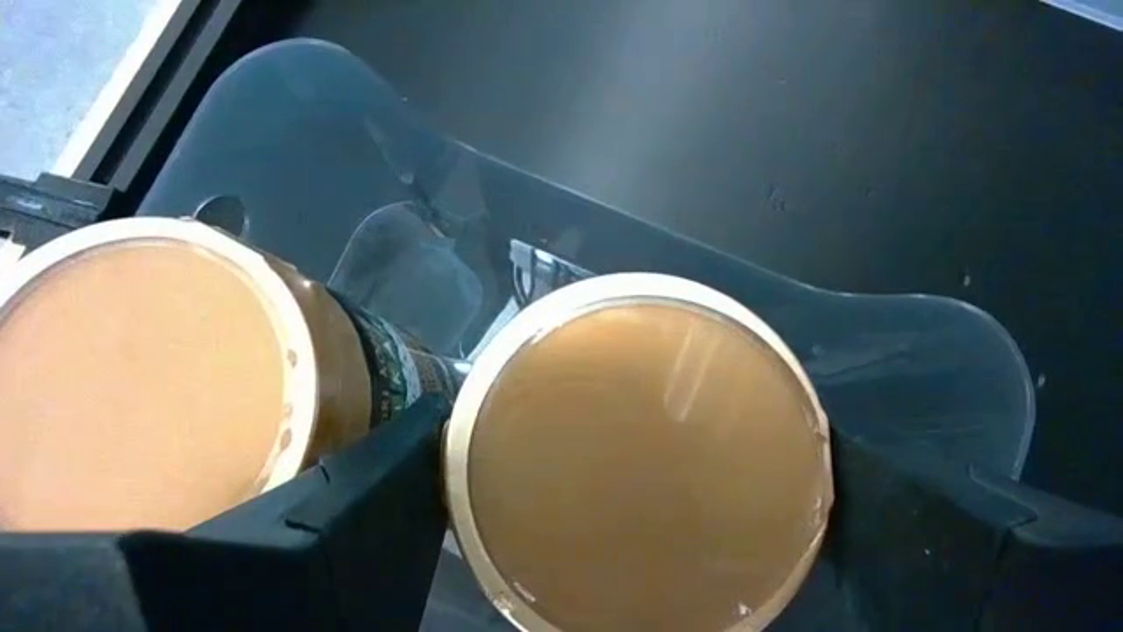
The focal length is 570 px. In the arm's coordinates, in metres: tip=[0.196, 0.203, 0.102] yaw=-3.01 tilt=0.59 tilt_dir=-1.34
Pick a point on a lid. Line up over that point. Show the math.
Lid: pixel (637, 448)
Going straight down, the gripper lands at: (619, 420)
Gap right in the image ~ 0.002 m
Gap up in the image ~ -0.005 m
Image right, in the arm's axes = (cos(yaw), sin(yaw)) = (cos(-3.01), sin(-3.01)) = (-0.991, -0.131)
Image up, in the arm's axes = (-sin(yaw), cos(yaw)) = (0.131, -0.991)
Move = gap right * image right + gap up * image up = 0.002 * (-0.991, -0.131) + (-0.005) * (0.131, -0.991) = (-0.003, 0.005) m
Target = tip + move = (0.196, 0.203) + (-0.003, 0.005) = (0.193, 0.208) m
Length of the move = sqrt((-0.003)**2 + 0.005**2) = 0.006 m
Lined up already (within 0.02 m)? 0.006 < 0.02, so yes
